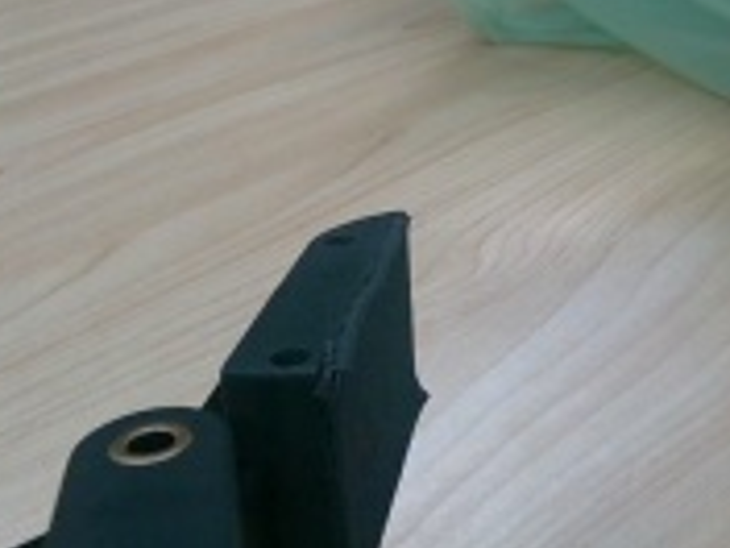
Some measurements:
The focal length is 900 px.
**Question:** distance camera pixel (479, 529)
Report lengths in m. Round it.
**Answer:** Roughly 0.24 meters

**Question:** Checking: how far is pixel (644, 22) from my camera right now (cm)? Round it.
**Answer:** Roughly 34 centimeters

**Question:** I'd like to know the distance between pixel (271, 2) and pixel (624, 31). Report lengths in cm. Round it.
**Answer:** Roughly 17 centimeters

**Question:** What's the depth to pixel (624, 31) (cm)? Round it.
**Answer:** Roughly 35 centimeters

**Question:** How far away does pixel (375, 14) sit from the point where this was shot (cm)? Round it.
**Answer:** Roughly 42 centimeters

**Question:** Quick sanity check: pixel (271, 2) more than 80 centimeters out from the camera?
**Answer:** No

